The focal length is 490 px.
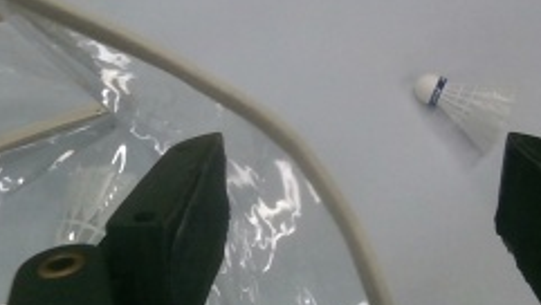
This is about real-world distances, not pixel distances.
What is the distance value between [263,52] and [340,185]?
4.92 inches

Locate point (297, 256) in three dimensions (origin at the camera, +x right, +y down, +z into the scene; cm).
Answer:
(1.9, 7.2, 34.0)

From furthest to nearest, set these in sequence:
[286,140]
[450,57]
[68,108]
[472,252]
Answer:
1. [450,57]
2. [472,252]
3. [68,108]
4. [286,140]

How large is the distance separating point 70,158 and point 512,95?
328 mm

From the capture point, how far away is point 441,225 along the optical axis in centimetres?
37.3

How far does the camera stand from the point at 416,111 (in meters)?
0.41

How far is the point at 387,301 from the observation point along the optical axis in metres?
0.33

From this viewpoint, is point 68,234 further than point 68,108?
No

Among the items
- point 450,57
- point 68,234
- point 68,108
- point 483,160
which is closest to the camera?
point 68,234

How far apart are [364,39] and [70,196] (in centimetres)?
26.8

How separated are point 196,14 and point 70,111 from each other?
4.96 inches

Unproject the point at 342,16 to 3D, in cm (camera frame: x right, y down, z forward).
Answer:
(6.5, -12.2, 43.1)

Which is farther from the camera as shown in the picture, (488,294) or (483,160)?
(483,160)

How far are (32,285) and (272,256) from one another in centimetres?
28.0

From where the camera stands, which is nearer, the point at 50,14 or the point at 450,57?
the point at 50,14

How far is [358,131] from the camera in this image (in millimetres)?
390

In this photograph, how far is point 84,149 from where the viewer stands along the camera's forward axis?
1.107 feet

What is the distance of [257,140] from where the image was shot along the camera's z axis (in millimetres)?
368

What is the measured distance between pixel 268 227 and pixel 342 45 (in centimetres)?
17.6

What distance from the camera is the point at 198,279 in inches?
3.19

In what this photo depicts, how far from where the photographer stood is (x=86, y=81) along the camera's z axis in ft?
1.14

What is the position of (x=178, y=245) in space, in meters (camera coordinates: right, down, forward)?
(-0.013, 0.013, 0.072)

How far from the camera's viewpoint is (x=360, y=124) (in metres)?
0.39
